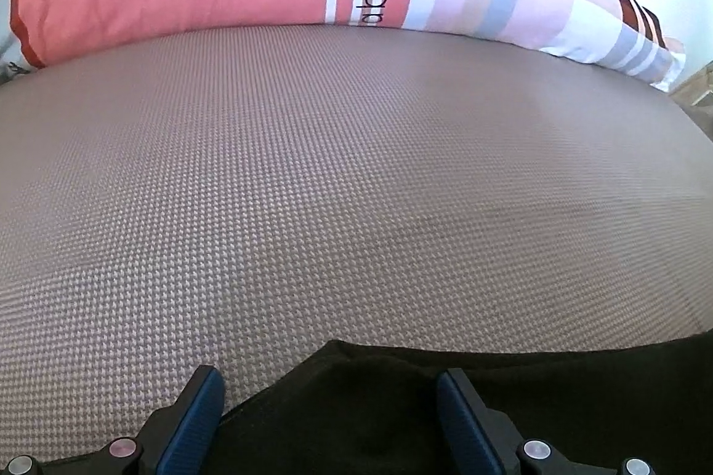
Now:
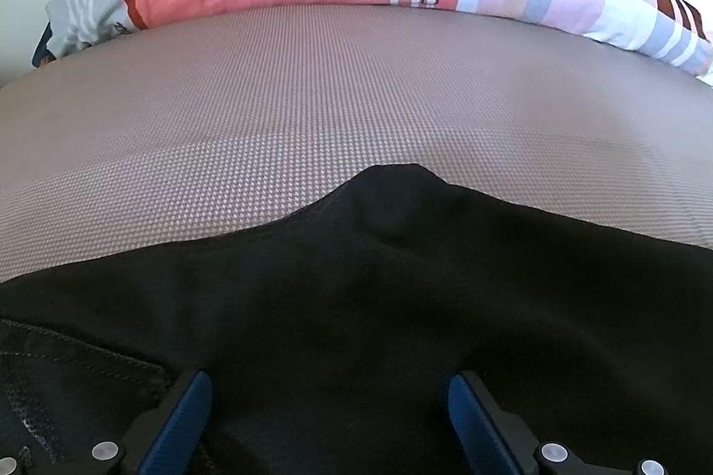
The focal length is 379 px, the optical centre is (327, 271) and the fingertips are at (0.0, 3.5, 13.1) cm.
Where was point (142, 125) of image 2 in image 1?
[23, 222]
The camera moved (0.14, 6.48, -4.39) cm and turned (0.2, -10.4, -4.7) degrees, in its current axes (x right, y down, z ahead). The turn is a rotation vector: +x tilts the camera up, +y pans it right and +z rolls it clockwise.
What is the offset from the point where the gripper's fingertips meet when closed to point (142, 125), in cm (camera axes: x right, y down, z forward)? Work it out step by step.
In image 1: (23, 222)
Lens distortion: too large to triangulate
Estimated depth ≈ 21.8 cm
Right of the camera ≈ -12.4 cm
Down from the camera ≈ -9.7 cm
Offset = (right, down, depth) − fingertips = (-12.4, -9.7, 21.8) − (0.0, 3.5, 13.1) = (-12.4, -13.2, 8.7) cm
Between the fingers? no
